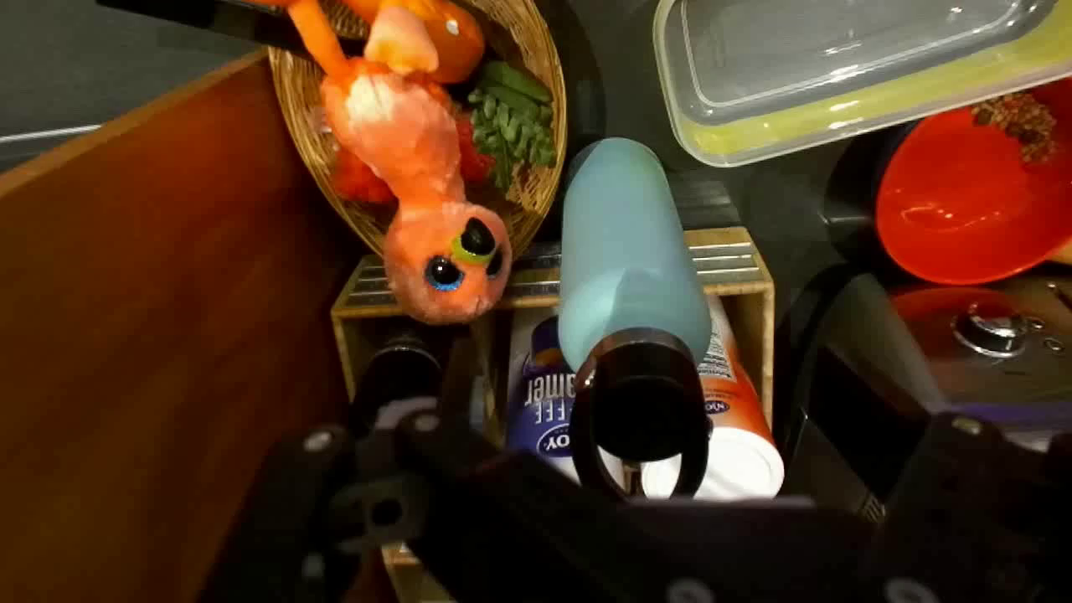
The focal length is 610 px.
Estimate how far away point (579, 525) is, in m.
0.083
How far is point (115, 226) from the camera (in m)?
0.254
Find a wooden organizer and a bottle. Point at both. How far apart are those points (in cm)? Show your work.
Wooden organizer: pixel (731, 269), depth ≈ 41.9 cm
Bottle: pixel (634, 319), depth ≈ 26.7 cm
Difference in the image plane ≈ 9.5 cm
Depth difference = 41.9 − 26.7 = 15.2 cm
Straight-line distance = √(difference in the image plane² + depth difference²) = √(9.5² + 15.2²) = 17.9 cm
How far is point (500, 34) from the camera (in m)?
0.390
